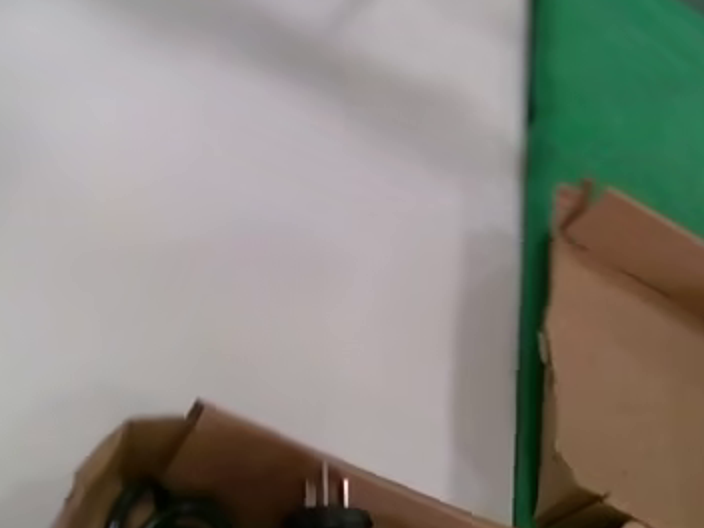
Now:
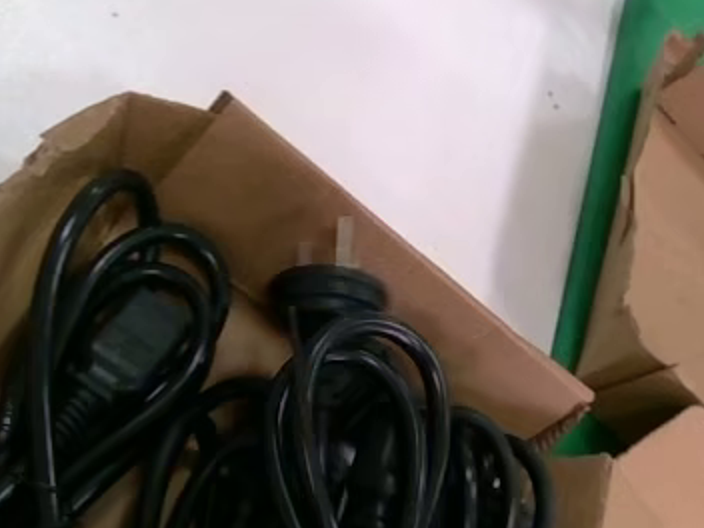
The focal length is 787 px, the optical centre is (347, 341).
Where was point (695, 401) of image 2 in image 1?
[629, 517]
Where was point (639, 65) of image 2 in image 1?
[545, 206]
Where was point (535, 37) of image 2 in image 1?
[449, 208]
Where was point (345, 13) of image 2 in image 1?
[284, 252]
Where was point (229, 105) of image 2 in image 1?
[202, 411]
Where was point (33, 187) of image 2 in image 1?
[75, 513]
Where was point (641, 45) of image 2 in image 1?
[544, 183]
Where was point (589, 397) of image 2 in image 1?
out of view
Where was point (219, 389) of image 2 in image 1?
out of view
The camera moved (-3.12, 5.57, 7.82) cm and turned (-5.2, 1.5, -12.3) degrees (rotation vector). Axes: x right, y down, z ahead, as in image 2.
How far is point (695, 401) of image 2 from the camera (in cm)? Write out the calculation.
In image 1: (629, 517)
Lens distortion: small
With the camera's turn undone = (629, 517) rotated by (5.2, -1.5, 12.3) degrees = (566, 495)
Parallax in x = 566 − 695 = -129 px
Pixels from centre = 566 − 347 = 219 px
Depth = (focal length × move right − pixels from centre × move ahead) / parallax = (787 × (-3.12) − 219 × 7.82) / (-129) = (-2455.44 − 1712.58) / (-129) = -4168.02 / (-129) = 32.3 cm
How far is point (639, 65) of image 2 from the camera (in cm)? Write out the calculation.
In image 1: (545, 206)
Lens distortion: small
With the camera's turn undone = (545, 206) rotated by (5.2, -1.5, 12.3) degrees = (559, 177)
Parallax in y = 177 − 65 = 112 px
Pixels from centre = 177 − 341 = -164 px
Depth = (focal length × move down − pixels from centre × move ahead) / parallax = (787 × 5.57 − (-164) × 7.82) / 112 = (4383.59 − (-1282.48)) / 112 = 5666.07 / 112 = 50.6 cm
